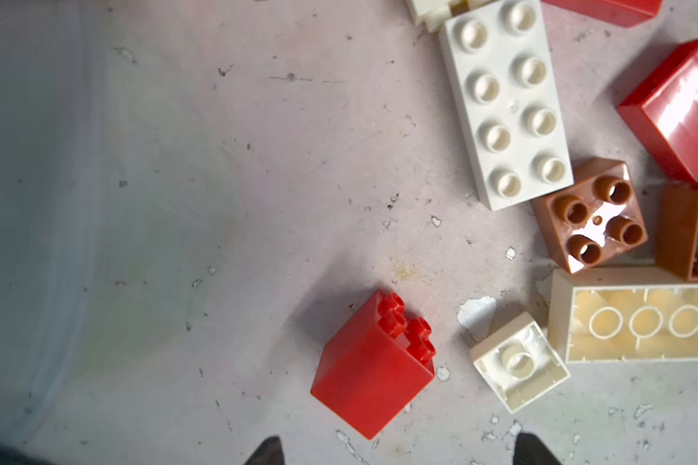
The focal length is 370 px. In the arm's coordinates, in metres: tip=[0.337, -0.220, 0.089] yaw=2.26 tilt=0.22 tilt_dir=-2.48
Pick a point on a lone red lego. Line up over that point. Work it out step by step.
Lone red lego: at (372, 373)
Where the gripper would land: (399, 336)
Offset right in the picture ~ -0.011 m
Offset up in the picture ~ -0.013 m
Picture right, in the arm's axes = (cos(yaw), sin(yaw)) = (cos(2.26), sin(2.26)) = (-0.636, 0.772)
Picture up, in the arm's axes = (-sin(yaw), cos(yaw)) = (-0.772, -0.636)
Move = offset right * picture right + offset up * picture up = -0.011 * (-0.636, 0.772) + (-0.013) * (-0.772, -0.636) = (0.017, 0.000) m
Goal = tip + move = (0.337, -0.220) + (0.017, 0.000) = (0.354, -0.220) m
Distance to move = sqrt(0.017**2 + 0.000**2) = 0.017 m
Lined up before the move (within 0.02 m)? 0.017 < 0.02, so yes
